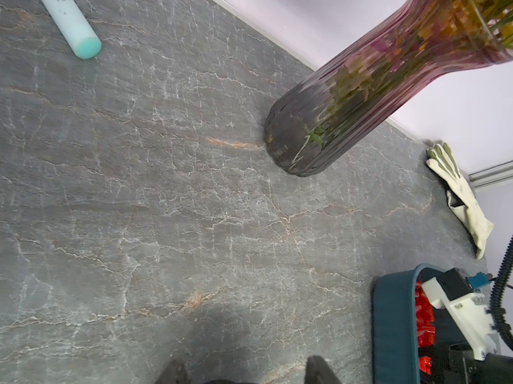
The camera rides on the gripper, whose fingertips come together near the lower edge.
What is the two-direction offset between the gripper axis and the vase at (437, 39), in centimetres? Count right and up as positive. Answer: (14.0, 11.7)
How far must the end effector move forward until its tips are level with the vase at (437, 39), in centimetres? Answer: 16.1
